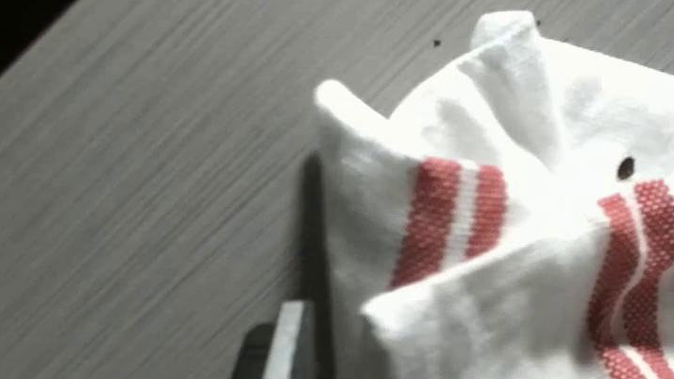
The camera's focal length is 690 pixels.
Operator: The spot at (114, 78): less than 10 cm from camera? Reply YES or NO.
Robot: NO
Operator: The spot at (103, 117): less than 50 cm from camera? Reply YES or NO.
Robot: YES
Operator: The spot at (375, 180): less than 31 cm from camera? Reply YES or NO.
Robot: YES
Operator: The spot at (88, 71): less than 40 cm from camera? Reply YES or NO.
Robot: YES
